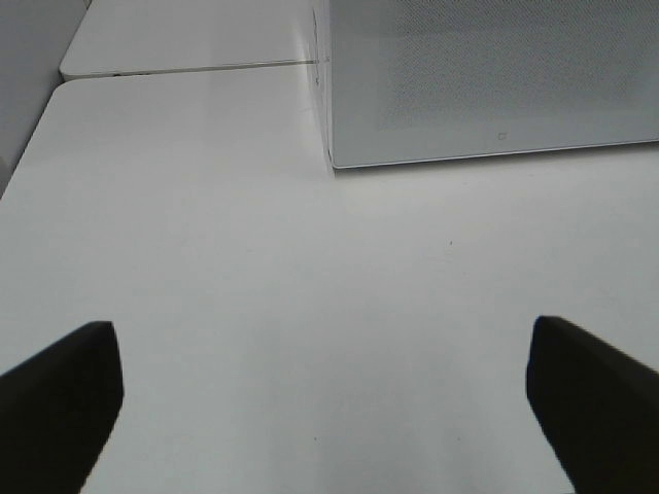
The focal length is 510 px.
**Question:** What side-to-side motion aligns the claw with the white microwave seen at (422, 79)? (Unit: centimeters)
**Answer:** My estimate is 9 cm right.

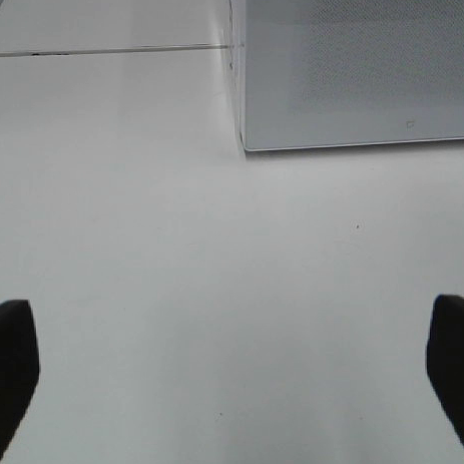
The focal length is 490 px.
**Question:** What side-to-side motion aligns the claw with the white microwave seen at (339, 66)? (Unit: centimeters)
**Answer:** My estimate is 10 cm right.

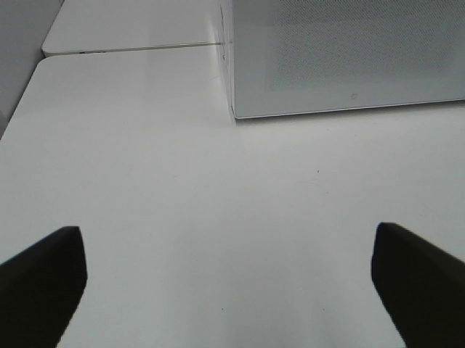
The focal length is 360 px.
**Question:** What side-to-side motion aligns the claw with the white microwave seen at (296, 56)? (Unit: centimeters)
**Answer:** My estimate is 9 cm right.

